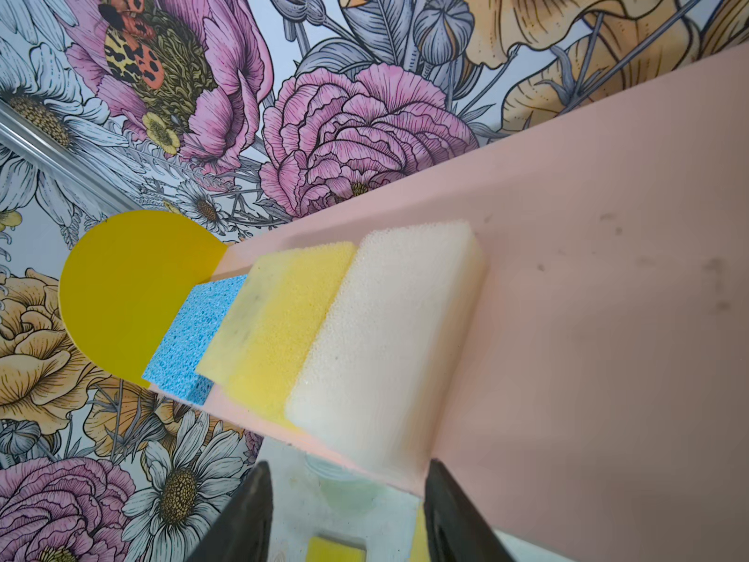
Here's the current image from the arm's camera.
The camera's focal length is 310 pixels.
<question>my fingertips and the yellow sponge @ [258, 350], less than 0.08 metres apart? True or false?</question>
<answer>false</answer>
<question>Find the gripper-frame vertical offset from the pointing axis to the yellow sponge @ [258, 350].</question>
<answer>The up/down move of the end effector in its own frame that lines it up with the yellow sponge @ [258, 350] is 0.036 metres down.</answer>
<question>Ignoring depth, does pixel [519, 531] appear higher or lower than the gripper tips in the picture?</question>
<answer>In the picture, pixel [519, 531] appears lower than the gripper tips.</answer>
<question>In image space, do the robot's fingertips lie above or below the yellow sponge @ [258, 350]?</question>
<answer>In the image, the robot's fingertips are below the yellow sponge @ [258, 350].</answer>
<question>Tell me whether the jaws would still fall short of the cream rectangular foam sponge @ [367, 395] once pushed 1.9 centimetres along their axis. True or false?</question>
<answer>true</answer>
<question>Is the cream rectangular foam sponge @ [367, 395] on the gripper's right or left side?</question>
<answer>Aligning the TCP with the cream rectangular foam sponge @ [367, 395] requires a shift to the right.</answer>
